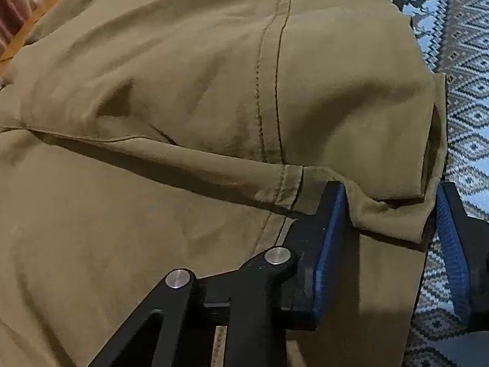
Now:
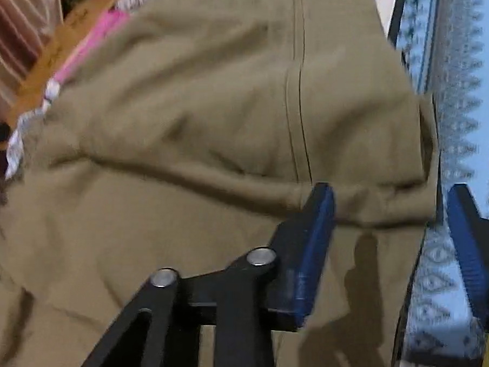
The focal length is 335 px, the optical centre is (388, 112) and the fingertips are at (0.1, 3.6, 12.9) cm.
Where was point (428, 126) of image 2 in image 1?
[438, 111]
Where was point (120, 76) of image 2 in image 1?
[72, 30]
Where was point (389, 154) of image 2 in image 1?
[391, 144]
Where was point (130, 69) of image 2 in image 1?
[84, 22]
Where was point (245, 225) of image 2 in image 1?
[190, 220]
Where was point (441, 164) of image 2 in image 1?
[450, 164]
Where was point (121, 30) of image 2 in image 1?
out of view
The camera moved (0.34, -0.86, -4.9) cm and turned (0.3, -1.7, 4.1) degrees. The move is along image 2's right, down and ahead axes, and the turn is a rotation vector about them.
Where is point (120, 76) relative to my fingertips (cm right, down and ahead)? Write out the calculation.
In image 1: (72, 30)
Lens distortion: too large to triangulate
Depth by eye ≈ 18.5 cm
Right of the camera ≈ -19.6 cm
Down from the camera ≈ -2.7 cm
From the fingertips = (right, down, depth) - fingertips = (-19.6, -2.7, 18.5) - (0.1, 3.6, 12.9) = (-19.7, -6.3, 5.6) cm
Would closing now pinch that exact spot? no
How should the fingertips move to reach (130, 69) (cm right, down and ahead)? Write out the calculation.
In image 1: (84, 22)
Lens distortion: too large to triangulate
Depth by eye ≈ 18.8 cm
Right of the camera ≈ -18.8 cm
Down from the camera ≈ -3.1 cm
From the fingertips = (right, down, depth) - fingertips = (-18.8, -3.1, 18.8) - (0.1, 3.6, 12.9) = (-18.9, -6.7, 5.9) cm
Would closing now pinch that exact spot? no
